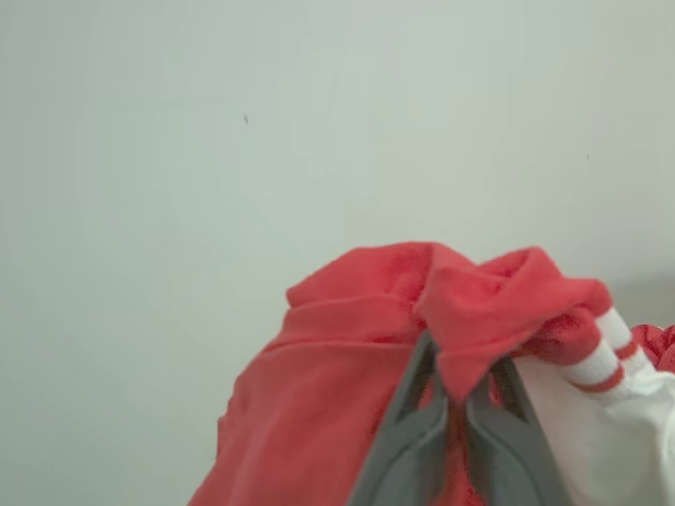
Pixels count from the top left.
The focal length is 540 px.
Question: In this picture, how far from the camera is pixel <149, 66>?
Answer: approximately 489 mm

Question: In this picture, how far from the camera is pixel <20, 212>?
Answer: approximately 484 mm

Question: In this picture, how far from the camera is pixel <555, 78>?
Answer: approximately 707 mm

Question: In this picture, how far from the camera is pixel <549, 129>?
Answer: approximately 735 mm

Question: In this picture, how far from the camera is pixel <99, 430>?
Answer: approximately 583 mm

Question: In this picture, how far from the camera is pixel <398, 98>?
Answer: approximately 612 mm

